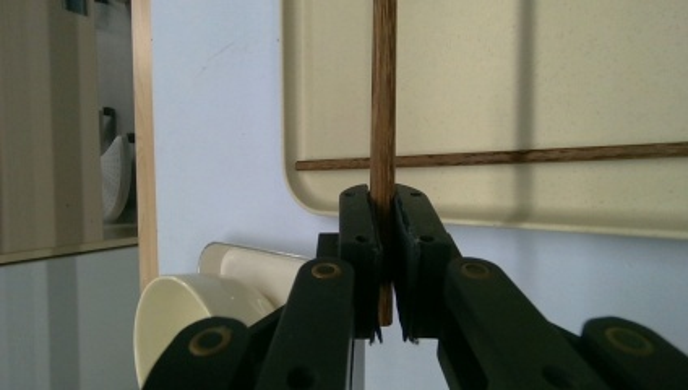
* **the beige tray seen at (x=503, y=213) depth:** 0.160 meters
* **the beige tray seen at (x=503, y=213) to the thin brown wooden stick seen at (x=383, y=98) straight line:** 0.099 meters
* **lens-to-thin brown wooden stick seen at (x=383, y=98) distance:** 0.092 meters
* **additional distance pixel (x=117, y=156) beyond pixel (x=630, y=208):** 1.498 meters
